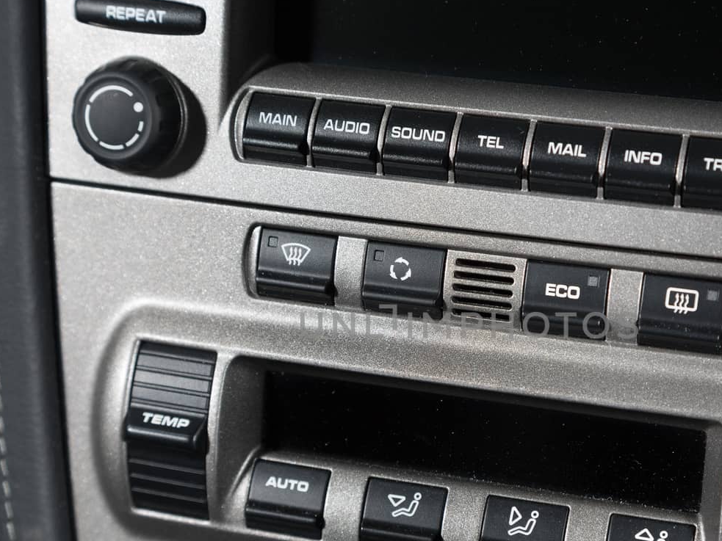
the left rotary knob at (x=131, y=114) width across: 24 mm.
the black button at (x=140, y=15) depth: 339 mm.
